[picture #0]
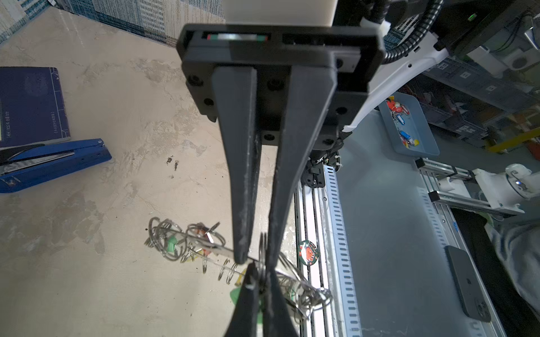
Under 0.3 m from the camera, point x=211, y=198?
No.
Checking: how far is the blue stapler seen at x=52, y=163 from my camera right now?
0.324 m.
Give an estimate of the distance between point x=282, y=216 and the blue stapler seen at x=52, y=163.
0.438 m.
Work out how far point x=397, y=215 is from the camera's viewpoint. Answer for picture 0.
0.565 m.
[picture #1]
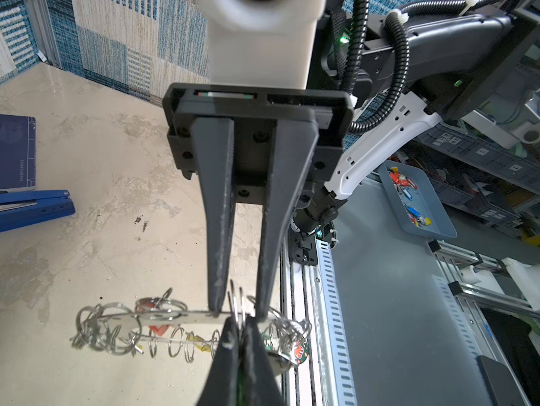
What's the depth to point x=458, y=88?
0.339 m.
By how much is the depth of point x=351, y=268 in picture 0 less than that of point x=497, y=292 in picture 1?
0.315 m.
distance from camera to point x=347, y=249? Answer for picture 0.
0.464 m.
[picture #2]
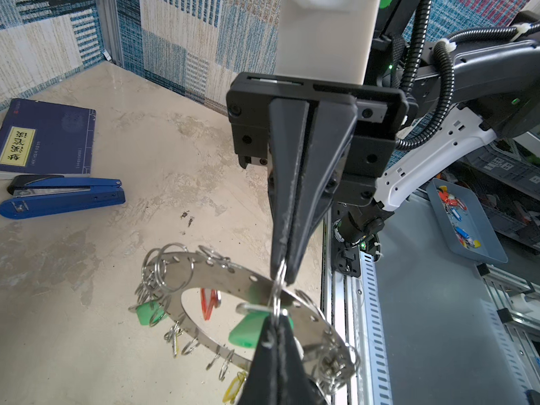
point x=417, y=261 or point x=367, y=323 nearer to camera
Point x=367, y=323.
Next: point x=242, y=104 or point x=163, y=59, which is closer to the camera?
Point x=242, y=104.
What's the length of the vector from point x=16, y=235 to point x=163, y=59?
0.563 m.
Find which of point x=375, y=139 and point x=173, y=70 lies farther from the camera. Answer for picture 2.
Point x=173, y=70.
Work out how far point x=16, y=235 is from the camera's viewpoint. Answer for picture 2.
0.348 m.
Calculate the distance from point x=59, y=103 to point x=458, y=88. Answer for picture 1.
0.778 m.
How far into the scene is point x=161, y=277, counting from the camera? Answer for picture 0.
0.327 m.
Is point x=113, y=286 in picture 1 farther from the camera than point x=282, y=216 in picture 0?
Yes.
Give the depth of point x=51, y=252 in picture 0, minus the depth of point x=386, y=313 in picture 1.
-0.263 m.
